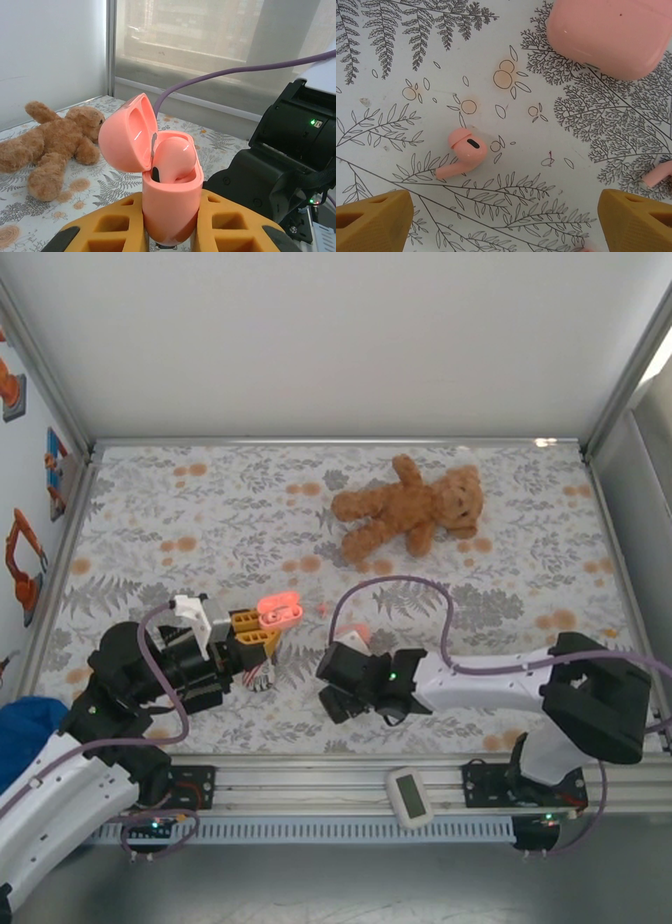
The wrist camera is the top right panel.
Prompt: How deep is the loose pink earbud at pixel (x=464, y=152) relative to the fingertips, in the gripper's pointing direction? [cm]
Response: 1.8 cm.

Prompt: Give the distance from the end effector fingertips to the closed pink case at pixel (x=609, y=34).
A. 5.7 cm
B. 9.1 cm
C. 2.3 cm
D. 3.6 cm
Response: B.

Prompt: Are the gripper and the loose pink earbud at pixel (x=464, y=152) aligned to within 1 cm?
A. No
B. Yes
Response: A.

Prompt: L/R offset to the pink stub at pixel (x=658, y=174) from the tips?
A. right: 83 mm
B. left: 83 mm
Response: A.

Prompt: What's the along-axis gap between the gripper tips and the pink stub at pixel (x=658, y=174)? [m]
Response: 0.019 m.

